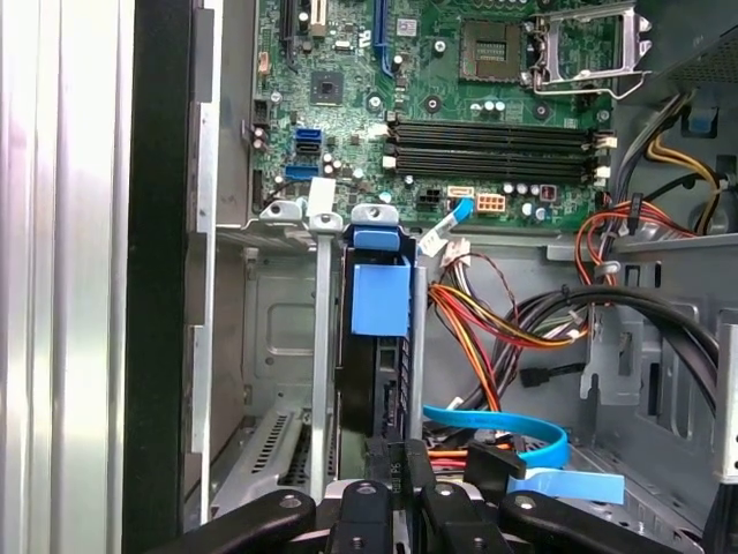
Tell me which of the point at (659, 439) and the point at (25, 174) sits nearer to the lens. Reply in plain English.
The point at (659, 439) is the nearer one.

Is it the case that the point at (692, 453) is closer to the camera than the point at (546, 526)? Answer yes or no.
No.

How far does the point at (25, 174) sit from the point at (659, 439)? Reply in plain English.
~445 mm

